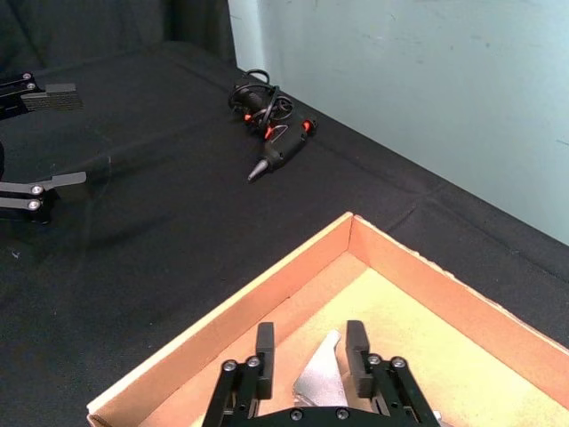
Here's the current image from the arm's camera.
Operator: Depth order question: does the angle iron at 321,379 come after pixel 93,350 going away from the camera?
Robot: No.
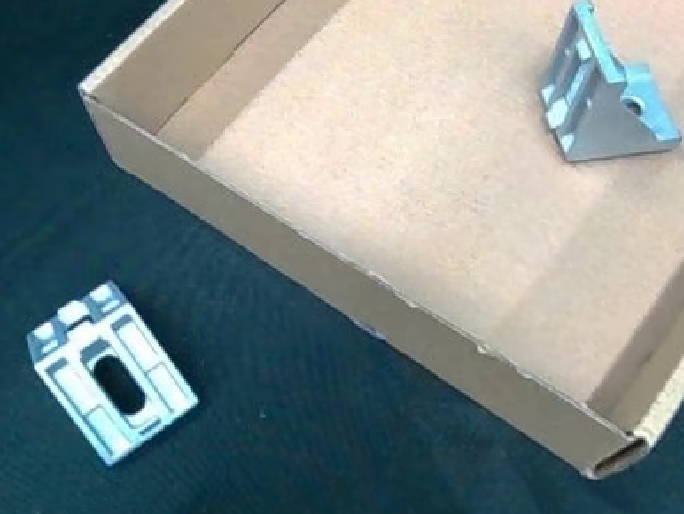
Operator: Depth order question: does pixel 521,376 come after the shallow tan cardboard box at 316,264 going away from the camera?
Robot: No.
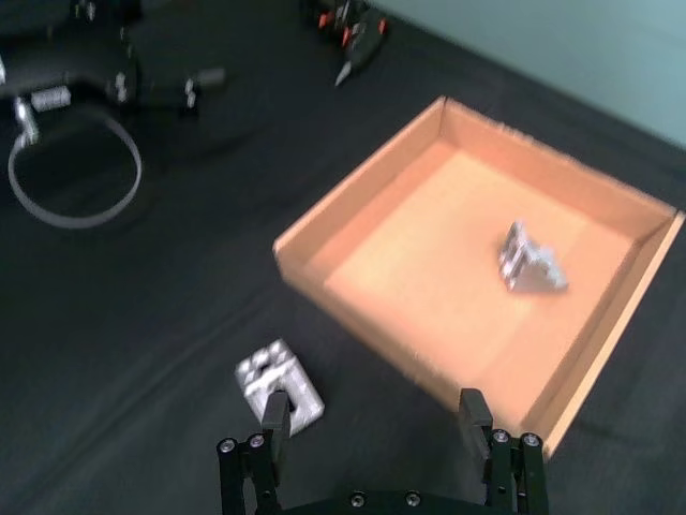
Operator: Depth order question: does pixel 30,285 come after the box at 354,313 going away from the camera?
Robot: Yes.
